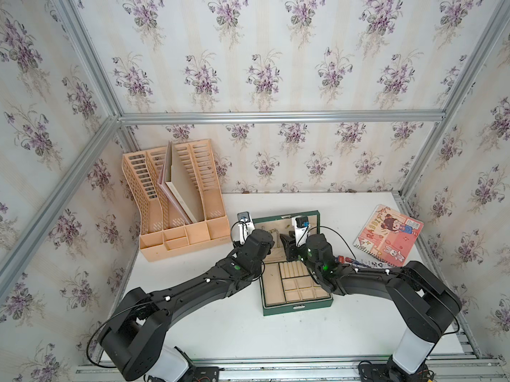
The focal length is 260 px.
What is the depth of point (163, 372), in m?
0.564
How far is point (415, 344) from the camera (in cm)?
55.8
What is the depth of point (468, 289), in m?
0.914
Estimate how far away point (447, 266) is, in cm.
99.8
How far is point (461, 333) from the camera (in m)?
0.858
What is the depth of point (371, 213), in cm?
115.2
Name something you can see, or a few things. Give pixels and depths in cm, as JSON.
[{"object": "aluminium front rail", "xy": [311, 381], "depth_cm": 76.0}, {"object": "peach plastic file organizer", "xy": [173, 192], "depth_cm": 87.7}, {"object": "beige folder in organizer", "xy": [178, 178], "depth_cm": 101.4}]
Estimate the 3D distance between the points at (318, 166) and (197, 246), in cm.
62.7
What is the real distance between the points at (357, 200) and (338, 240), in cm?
49.0
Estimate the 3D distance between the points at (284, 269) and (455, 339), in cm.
57.9
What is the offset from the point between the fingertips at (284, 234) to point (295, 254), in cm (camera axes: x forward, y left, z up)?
-8.8, -2.9, -5.6
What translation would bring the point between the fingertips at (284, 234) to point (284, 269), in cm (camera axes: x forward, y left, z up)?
1.7, 0.0, -12.3
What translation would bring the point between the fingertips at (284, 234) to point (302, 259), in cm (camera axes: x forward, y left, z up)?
-11.6, -4.7, -6.8
